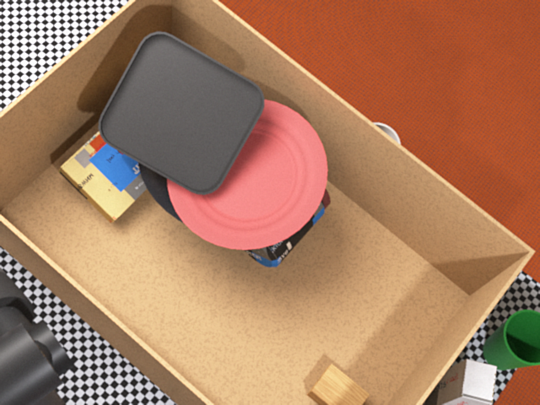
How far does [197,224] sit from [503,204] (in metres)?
1.29

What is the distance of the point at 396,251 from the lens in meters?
1.21

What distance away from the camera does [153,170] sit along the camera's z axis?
1.06 m

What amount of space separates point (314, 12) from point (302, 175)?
1311mm

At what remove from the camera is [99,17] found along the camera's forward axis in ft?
4.26

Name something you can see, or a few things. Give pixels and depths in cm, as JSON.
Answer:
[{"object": "plate", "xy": [261, 186], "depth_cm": 107.3}, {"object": "box", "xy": [465, 385], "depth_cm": 97.1}]

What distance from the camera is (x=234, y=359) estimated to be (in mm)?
1125

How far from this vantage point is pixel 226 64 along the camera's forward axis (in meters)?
1.18

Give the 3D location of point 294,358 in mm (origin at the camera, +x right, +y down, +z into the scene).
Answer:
(35, 217, 1136)

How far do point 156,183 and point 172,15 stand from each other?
27.1 centimetres

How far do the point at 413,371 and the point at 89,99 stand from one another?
59.5 cm

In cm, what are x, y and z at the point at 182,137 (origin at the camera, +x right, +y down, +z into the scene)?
(-11.4, -8.5, 106.0)

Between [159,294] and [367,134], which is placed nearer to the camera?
[367,134]

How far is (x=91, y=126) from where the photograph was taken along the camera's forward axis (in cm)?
122.1

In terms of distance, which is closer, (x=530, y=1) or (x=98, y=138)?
(x=98, y=138)

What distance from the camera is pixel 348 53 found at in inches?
88.30

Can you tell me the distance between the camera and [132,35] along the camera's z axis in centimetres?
112.4

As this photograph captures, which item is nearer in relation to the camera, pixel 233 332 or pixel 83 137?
pixel 233 332
